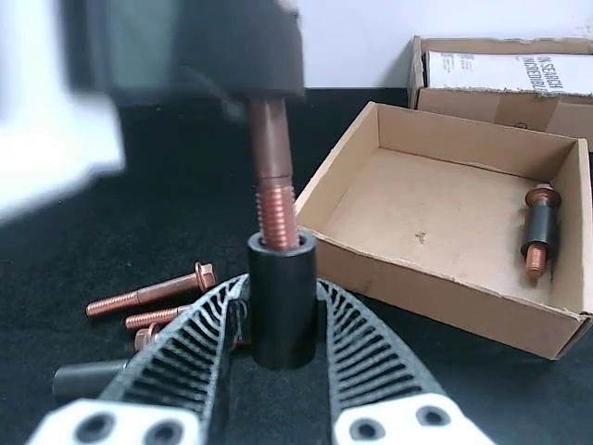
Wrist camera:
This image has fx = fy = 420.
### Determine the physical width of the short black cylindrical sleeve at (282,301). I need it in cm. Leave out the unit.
1.8

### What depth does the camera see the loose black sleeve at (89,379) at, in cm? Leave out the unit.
21.0

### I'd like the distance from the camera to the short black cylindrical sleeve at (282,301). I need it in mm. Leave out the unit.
110

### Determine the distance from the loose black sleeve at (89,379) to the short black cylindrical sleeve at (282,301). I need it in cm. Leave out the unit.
15.2

